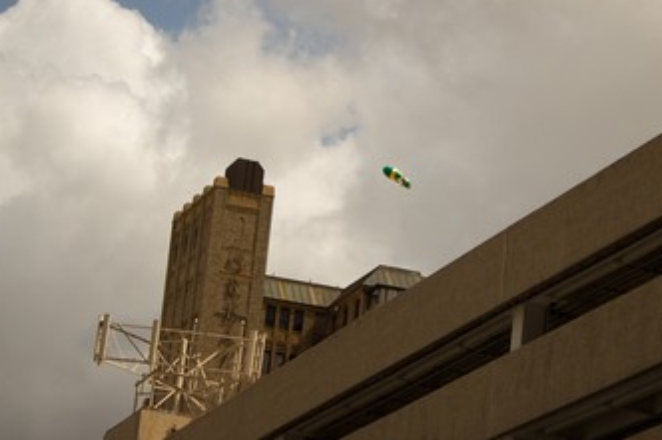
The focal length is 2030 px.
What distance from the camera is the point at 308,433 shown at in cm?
6167

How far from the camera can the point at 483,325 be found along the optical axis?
51974mm

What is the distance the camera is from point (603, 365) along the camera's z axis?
44.8 meters

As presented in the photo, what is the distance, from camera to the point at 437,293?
53.9 meters

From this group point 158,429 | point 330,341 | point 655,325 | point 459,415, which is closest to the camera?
point 655,325

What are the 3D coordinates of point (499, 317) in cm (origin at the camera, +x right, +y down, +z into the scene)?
(424, 246, 5114)

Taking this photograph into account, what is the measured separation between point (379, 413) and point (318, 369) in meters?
2.27

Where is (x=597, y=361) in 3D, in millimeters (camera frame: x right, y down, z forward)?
(5919, 3151, 45107)

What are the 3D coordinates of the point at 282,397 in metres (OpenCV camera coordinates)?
(-1.48, 5.38, 61.96)

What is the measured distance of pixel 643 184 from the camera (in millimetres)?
44983

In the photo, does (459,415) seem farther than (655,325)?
Yes

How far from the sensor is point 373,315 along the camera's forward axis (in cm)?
5729

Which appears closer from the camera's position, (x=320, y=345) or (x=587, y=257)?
(x=587, y=257)

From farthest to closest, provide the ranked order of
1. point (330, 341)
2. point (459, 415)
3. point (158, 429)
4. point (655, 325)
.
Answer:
point (158, 429), point (330, 341), point (459, 415), point (655, 325)

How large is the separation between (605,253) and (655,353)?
4028 millimetres

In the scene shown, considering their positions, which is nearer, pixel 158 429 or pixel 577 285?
pixel 577 285

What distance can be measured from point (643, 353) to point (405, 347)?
40.9 ft

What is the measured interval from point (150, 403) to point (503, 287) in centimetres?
2653

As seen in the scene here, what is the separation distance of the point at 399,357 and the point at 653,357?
13108mm

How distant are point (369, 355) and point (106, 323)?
21021 mm

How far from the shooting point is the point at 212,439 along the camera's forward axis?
65.6 metres

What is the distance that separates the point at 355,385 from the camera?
57.4 metres

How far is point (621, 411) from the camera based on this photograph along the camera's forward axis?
152 feet
